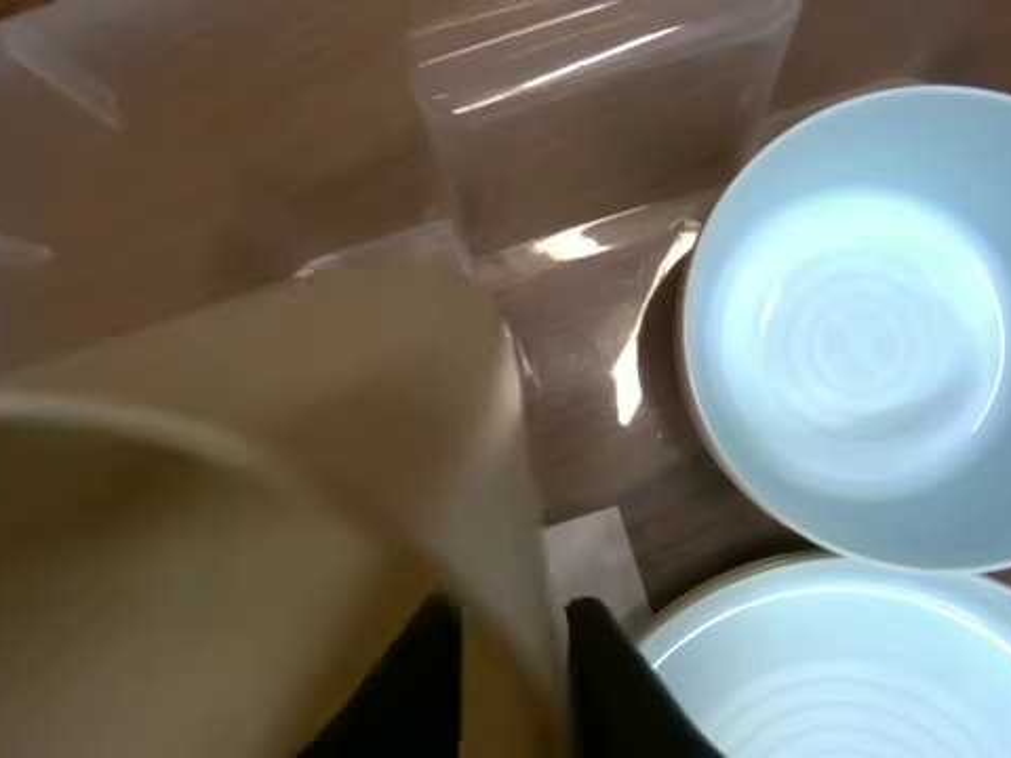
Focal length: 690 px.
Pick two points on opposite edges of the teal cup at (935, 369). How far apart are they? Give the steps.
Actual size ~ 12.0 cm
Edge pixels: (935, 87), (935, 569)
Size in pixels = 569 - 87 = 482 px
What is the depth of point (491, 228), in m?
0.235
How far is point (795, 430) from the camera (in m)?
0.208
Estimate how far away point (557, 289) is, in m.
0.243
